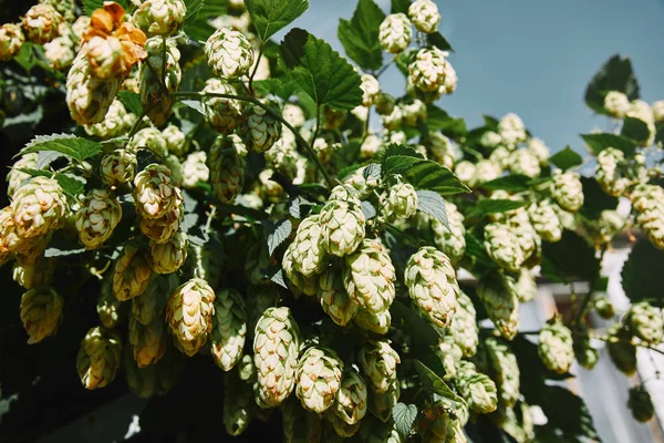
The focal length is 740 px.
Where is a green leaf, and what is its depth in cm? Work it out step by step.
Location: (424, 174)
Opposite edges: (383, 161), (469, 189)
Size in pixels = √((469 - 383)² + (189 - 161)²) = 90 px
Real size ≈ 4.3 cm
Depth = focal length · real size / size in pixels = 740 · 4.3 / 90 = 35.4 cm
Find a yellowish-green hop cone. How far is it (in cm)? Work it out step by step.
Location: (276, 354)
Opposite edges: (272, 407), (278, 308)
Size in pixels = √((278 - 272)² + (407 - 308)²) = 99 px
Real size ≈ 4.2 cm
Depth = focal length · real size / size in pixels = 740 · 4.2 / 99 = 31.4 cm
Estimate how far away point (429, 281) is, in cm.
31.6
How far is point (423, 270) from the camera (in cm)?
32.0
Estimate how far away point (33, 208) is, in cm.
29.1
